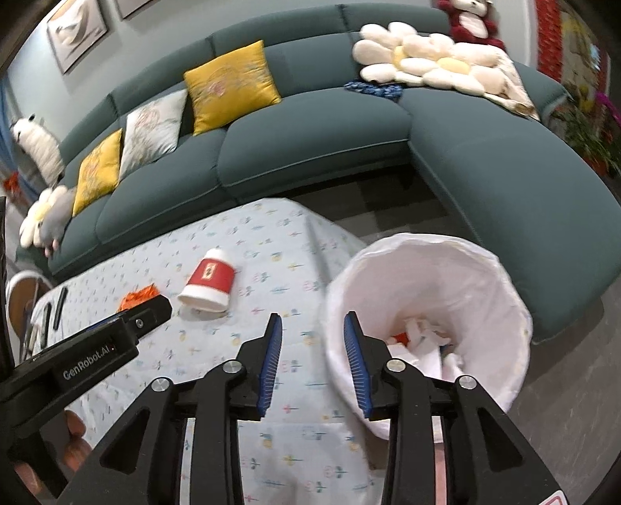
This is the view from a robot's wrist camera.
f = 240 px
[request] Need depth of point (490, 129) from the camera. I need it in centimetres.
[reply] 53.4 cm.
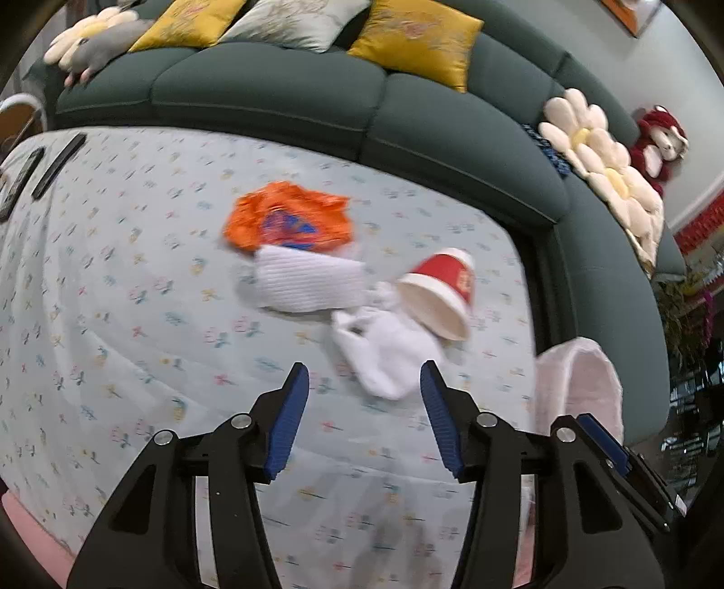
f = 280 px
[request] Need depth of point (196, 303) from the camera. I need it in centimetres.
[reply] 22.4 cm.
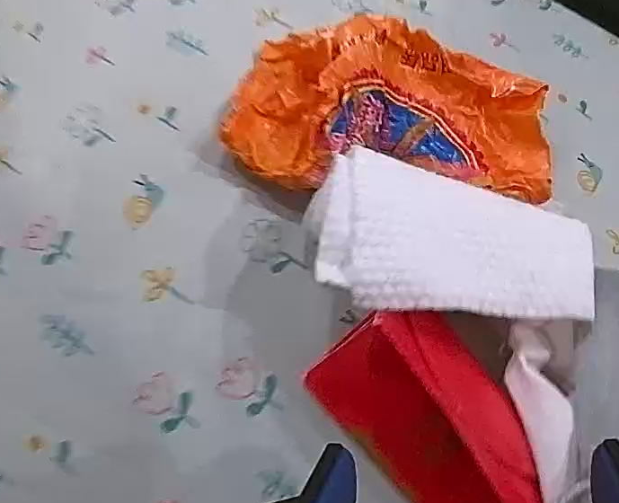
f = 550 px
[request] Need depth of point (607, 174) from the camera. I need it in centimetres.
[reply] 23.5 cm.
